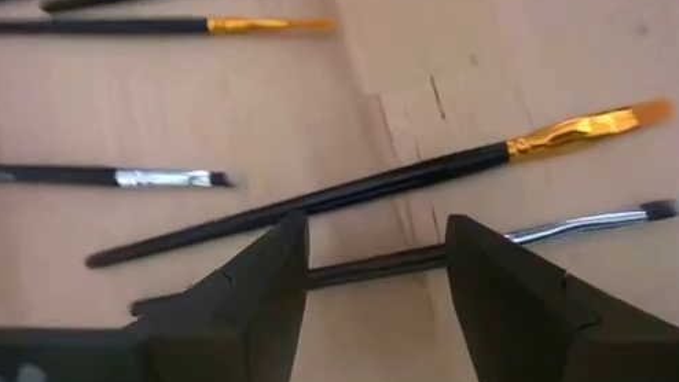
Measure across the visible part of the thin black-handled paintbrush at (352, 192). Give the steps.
Actual size ≈ 17.8 cm
Opposite edges: (86, 263), (671, 107)
Size in pixels = sqrt((671 - 86)^2 + (263 - 107)^2) = 605 px
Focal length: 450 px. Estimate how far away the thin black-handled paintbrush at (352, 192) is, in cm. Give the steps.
Depth = focal length * actual size / size in pixels = 450 * 17.8 / 605 = 13.2 cm
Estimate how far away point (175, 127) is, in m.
0.143
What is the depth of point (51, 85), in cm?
15.2
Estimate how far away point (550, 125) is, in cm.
12.4
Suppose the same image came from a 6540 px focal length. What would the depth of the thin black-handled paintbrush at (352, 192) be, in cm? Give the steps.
Depth = focal length * actual size / size in pixels = 6540 * 17.8 / 605 = 192.4 cm
